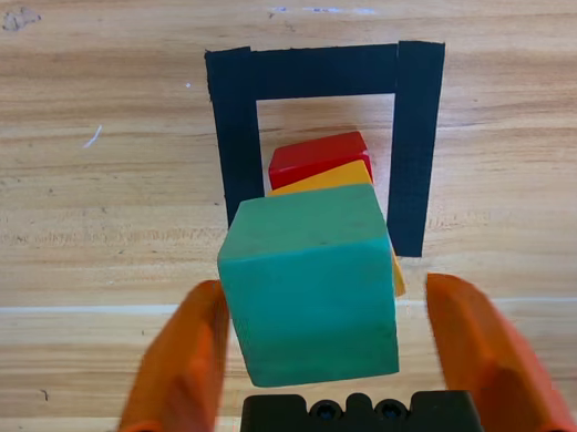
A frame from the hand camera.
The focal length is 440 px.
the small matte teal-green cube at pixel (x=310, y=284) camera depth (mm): 109
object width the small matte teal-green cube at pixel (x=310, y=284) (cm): 4.2
